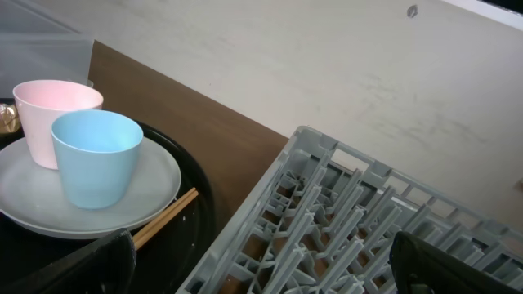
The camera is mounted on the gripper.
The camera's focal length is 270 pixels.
Determine the displacement, expressed in the gripper frame, that brings the fingertips to the round black tray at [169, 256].
a. right by 0.092 metres, down by 0.143 metres, forward by 0.127 metres b. right by 0.092 metres, up by 0.143 metres, forward by 0.127 metres c. left by 0.092 metres, down by 0.143 metres, forward by 0.127 metres d. left by 0.092 metres, up by 0.143 metres, forward by 0.127 metres
Answer:
c
Tell the distance of the fingers tips to the pale grey round plate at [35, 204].
a. 0.144 metres b. 0.279 metres c. 0.542 metres
Answer:
b
